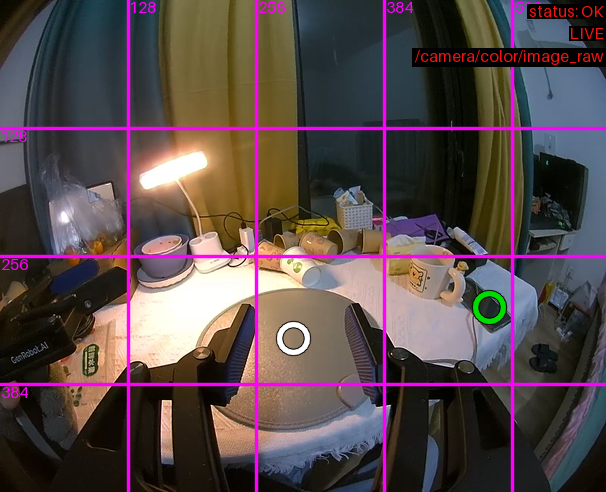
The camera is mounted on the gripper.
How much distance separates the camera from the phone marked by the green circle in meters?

about 0.347 m

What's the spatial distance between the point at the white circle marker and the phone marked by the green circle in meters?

about 0.396 m

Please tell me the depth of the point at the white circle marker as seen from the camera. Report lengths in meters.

about 0.371 m

